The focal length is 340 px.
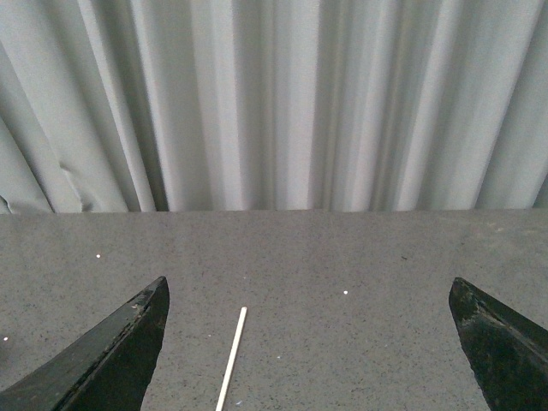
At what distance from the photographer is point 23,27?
50.5 centimetres

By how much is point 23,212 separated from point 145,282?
0.384m

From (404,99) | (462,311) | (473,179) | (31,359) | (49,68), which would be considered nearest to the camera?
(462,311)

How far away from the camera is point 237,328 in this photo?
17.24 inches

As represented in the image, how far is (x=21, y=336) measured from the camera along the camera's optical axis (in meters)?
0.434

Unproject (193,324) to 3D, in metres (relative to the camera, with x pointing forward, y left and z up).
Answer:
(0.445, 0.105, -0.151)

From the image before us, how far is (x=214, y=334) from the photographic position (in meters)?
0.432

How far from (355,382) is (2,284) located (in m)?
0.532

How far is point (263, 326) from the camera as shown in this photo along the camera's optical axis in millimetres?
442

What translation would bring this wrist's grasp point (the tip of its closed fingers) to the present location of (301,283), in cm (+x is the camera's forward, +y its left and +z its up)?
(41.0, -3.3, -8.8)

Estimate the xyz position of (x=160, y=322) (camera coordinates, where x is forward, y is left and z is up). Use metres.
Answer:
(0.092, 0.031, -0.031)

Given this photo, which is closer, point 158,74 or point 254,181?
point 158,74

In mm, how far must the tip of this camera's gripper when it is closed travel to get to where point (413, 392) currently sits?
347

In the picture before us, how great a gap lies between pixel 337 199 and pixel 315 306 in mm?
317

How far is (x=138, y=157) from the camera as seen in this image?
2.093 feet

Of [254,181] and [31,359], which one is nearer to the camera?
[31,359]

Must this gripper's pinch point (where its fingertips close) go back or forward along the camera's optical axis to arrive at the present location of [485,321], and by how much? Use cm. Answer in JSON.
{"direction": "back", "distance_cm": 1.7}

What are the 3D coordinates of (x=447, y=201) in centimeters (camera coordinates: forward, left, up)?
(71.8, -36.6, 1.7)

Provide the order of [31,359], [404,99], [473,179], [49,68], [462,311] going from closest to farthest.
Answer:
[462,311] < [31,359] < [49,68] < [404,99] < [473,179]

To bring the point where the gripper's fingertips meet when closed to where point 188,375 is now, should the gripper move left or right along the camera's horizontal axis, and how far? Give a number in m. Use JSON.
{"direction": "left", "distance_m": 0.105}

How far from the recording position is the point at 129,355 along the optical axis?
77 mm

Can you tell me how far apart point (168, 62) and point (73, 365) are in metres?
0.598

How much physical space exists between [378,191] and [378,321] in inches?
13.08

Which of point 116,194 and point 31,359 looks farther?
point 116,194

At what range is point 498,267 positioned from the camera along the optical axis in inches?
21.22

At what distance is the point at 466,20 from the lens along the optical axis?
0.545 metres

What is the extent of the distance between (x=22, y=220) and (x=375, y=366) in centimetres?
69.9
